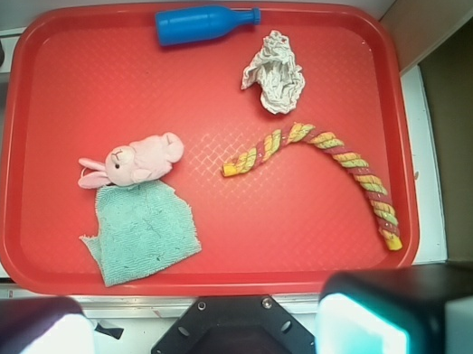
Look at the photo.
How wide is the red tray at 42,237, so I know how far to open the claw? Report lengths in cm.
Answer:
25.4 cm
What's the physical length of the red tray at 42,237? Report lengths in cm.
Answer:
39.6 cm
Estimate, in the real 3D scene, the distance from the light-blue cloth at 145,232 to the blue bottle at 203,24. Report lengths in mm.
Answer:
215 mm
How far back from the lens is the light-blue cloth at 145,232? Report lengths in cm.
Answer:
27.7 cm
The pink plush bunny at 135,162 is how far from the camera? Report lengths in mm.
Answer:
265 mm
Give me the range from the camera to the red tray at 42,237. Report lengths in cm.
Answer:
28.2 cm
